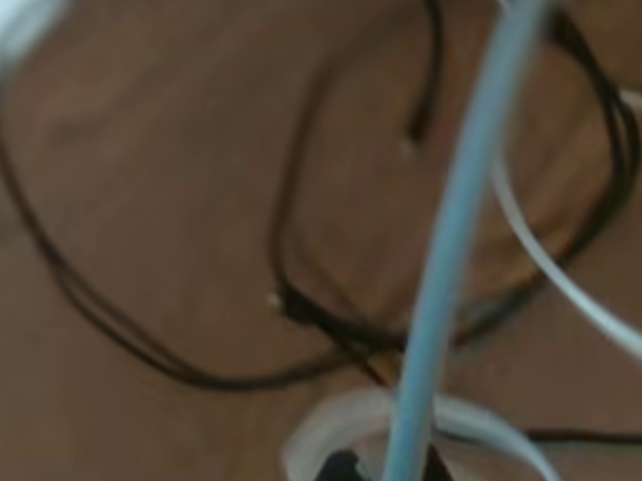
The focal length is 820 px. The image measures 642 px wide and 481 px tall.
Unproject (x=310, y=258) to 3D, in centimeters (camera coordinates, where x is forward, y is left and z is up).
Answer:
(44.0, 0.5, -0.9)

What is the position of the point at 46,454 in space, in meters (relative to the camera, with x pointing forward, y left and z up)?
(0.480, 0.157, -0.123)

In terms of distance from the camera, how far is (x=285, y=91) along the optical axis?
0.467 metres

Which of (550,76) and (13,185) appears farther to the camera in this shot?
(13,185)

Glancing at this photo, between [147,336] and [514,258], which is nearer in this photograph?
[514,258]

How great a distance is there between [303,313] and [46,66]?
0.820 feet

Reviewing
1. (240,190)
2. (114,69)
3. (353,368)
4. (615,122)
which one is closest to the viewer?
(615,122)

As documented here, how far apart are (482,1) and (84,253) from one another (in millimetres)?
273

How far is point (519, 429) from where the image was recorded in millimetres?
382

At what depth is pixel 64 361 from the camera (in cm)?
48.8

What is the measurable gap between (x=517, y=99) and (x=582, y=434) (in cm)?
16.7

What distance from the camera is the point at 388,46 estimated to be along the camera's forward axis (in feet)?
1.466

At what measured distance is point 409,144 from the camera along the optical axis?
1.416 feet

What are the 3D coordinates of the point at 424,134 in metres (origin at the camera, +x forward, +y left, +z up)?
(0.429, -0.055, 0.056)

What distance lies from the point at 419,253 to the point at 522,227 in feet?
0.176

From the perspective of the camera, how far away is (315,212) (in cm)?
44.4

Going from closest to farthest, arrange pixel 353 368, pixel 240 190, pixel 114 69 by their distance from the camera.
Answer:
pixel 353 368
pixel 240 190
pixel 114 69

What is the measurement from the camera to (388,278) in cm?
42.1

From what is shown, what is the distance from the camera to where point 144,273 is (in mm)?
479

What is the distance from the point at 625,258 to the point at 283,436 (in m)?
0.194

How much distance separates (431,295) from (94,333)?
0.205 meters

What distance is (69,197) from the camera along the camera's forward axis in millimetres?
511
